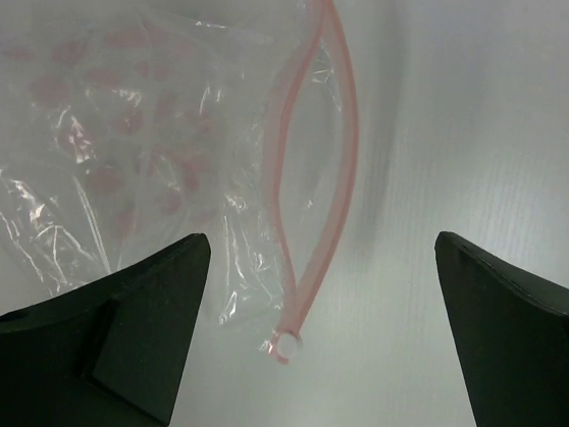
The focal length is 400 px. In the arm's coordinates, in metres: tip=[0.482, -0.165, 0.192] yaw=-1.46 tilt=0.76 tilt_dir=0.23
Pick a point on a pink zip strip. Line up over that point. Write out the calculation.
Pink zip strip: at (323, 20)
Spot straight below the gripper: (349, 190)
Gap right in the image ≈ -0.020 m
Gap up in the image ≈ 0.132 m
Image right, in the arm's axes = (cos(yaw), sin(yaw)) = (cos(-1.46), sin(-1.46)) = (0.111, -0.994)
Image up, in the arm's axes = (-sin(yaw), cos(yaw)) = (0.994, 0.111)
Move = gap right × image right + gap up × image up = -0.020 × (0.111, -0.994) + 0.132 × (0.994, 0.111) = (0.129, 0.035) m
Target = tip + move = (0.482, -0.165) + (0.129, 0.035) = (0.611, -0.130) m
Length of the move = √(0.129² + 0.035²) = 0.134 m
Lined up before moving (within 0.02 m)? 0.134 ≥ 0.02, so no
